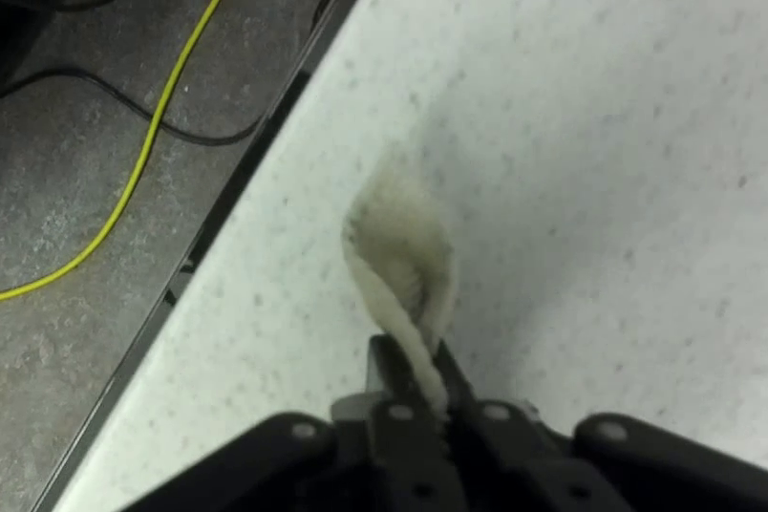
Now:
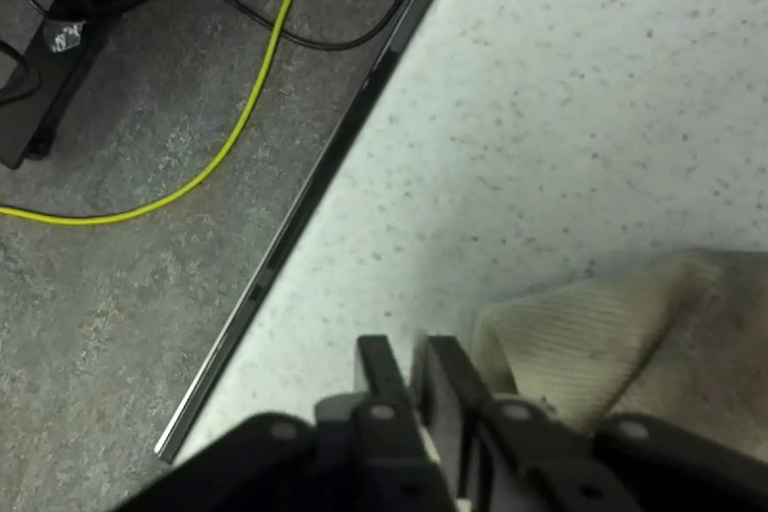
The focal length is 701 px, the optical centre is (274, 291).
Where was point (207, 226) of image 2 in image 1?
[82, 310]
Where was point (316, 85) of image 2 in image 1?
[194, 177]
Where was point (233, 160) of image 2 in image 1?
[109, 246]
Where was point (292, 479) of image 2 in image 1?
on the gripper
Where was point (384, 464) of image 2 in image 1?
on the gripper
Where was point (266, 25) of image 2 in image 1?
[145, 116]
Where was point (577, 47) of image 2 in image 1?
hidden
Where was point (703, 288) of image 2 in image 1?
out of view
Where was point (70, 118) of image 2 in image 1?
out of view
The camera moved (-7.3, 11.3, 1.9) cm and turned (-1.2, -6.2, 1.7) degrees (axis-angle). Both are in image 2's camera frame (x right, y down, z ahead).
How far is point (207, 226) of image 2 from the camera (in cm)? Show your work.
In image 1: (82, 310)
Lens distortion: small
Corrected for the turn = (82, 310) rotated by (1.2, 6.2, -1.7) degrees = (162, 299)
Parallax in y = 299 − 226 = 73 px
Pixels from centre = 299 − 291 = 8 px
Depth = (focal length × move down − pixels from centre × move ahead) / parallax = (701 × 11.3 − 8 × 1.9) / 73 = (7921.3 − 15.2) / 73 = 7906.1 / 73 = 108.3 cm
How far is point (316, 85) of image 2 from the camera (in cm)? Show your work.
In image 1: (194, 177)
Lens distortion: small
Corrected for the turn = (194, 177) rotated by (1.2, 6.2, -1.7) degrees = (266, 164)
Parallax in y = 164 − 85 = 79 px
Pixels from centre = 164 − 291 = -127 px
Depth = (focal length × move down − pixels from centre × move ahead) / parallax = (701 × 11.3 − (-127) × 1.9) / 79 = (7921.3 − (-241.3)) / 79 = 8162.6 / 79 = 103.3 cm
